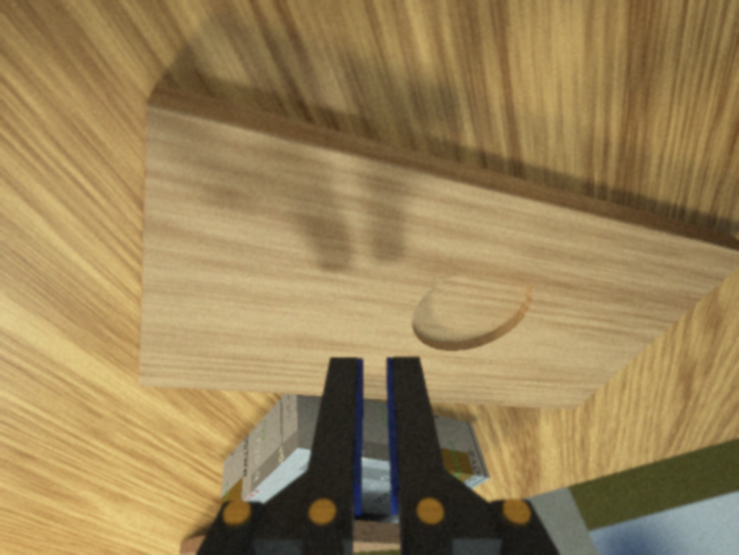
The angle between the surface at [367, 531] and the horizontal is 75°.
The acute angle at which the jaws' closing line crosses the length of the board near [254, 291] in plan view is 20°.
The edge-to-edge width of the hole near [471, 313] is 4 centimeters.
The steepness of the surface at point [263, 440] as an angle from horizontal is 90°.
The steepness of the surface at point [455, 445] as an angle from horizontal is 90°.
